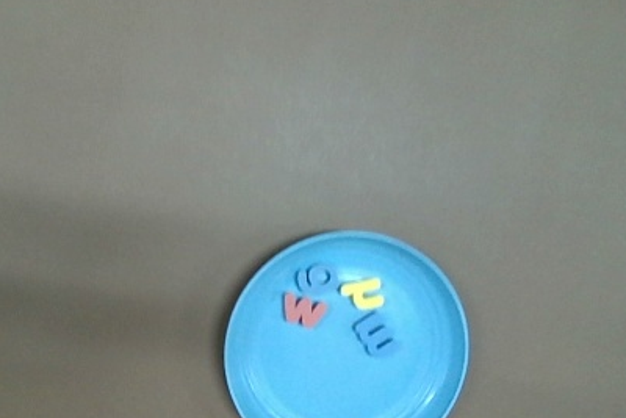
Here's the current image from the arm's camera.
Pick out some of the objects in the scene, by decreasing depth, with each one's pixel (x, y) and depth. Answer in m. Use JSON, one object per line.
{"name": "blue letter", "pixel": [373, 332], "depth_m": 0.494}
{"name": "yellow letter", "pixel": [363, 293], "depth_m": 0.493}
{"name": "red letter w", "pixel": [304, 312], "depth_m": 0.490}
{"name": "blue letter", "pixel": [316, 279], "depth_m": 0.489}

